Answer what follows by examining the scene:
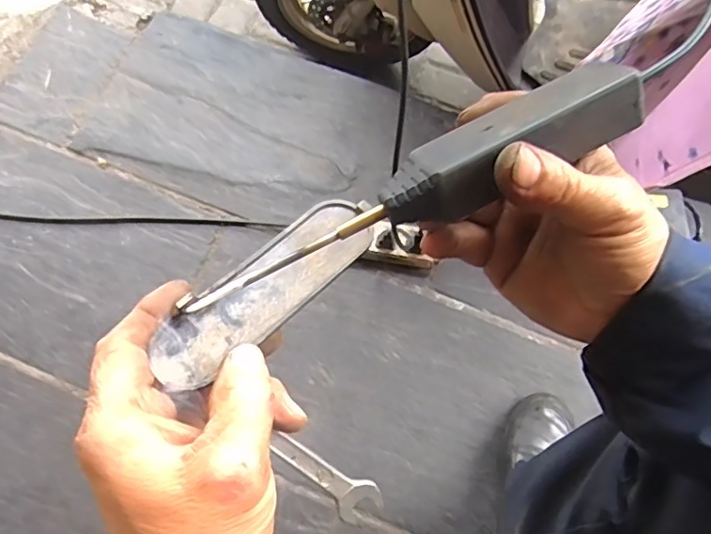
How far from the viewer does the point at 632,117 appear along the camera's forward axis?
0.24 m

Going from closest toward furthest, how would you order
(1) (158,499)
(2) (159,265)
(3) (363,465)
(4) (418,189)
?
1. (1) (158,499)
2. (4) (418,189)
3. (3) (363,465)
4. (2) (159,265)

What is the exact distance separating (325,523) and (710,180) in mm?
1134

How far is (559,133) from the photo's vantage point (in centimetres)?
22.7

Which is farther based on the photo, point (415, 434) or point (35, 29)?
point (35, 29)

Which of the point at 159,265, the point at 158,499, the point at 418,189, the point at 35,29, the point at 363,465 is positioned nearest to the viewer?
the point at 158,499

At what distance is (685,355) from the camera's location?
24.1 cm

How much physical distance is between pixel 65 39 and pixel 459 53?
66.9 cm

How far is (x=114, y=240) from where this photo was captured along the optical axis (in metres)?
0.82

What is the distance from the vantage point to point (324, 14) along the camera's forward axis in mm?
1098

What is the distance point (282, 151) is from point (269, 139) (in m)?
0.03

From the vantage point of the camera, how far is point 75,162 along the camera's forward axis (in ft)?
2.85

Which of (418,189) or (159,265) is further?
(159,265)

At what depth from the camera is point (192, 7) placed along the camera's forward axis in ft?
4.42

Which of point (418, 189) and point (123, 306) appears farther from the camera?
point (123, 306)

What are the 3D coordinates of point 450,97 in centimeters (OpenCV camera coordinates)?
(22.1, -39.4, 127.5)

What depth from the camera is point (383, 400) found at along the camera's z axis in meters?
0.76

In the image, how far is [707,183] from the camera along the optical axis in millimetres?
1249

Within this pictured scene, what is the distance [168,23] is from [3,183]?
37.9cm

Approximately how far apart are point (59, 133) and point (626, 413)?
0.91 m

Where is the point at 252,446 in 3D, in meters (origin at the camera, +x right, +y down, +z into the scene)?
(-0.038, 0.065, 0.200)

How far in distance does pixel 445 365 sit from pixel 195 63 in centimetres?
64.4

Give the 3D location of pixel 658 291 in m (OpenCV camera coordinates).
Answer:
(0.131, 0.011, 0.237)
